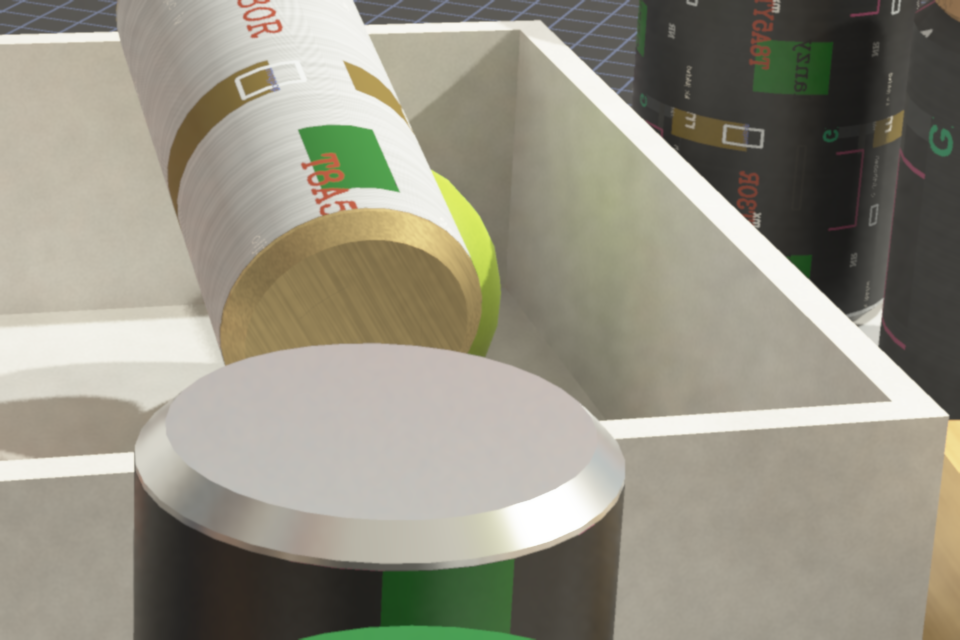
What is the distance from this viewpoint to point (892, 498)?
51.6 centimetres

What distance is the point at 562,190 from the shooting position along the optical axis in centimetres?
70.7

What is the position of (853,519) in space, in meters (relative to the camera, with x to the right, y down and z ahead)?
(0.068, 0.036, 0.515)

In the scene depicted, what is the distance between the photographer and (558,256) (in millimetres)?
713

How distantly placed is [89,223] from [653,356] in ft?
0.534

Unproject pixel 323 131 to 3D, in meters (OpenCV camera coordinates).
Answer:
(-0.031, -0.038, 0.566)

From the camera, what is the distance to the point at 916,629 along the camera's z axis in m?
0.528

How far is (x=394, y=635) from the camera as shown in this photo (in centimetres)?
30.7

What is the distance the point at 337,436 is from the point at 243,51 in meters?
0.231

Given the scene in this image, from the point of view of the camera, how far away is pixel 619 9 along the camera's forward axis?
1041 mm

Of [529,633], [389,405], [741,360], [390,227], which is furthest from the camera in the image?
[741,360]

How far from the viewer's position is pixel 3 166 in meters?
0.711

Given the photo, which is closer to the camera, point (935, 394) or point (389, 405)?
point (389, 405)

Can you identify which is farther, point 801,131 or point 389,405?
point 801,131

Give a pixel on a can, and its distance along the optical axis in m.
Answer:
(296, 178), 0.555 m

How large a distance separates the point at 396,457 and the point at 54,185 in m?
0.363

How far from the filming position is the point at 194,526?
0.359m

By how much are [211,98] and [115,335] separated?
0.472 feet
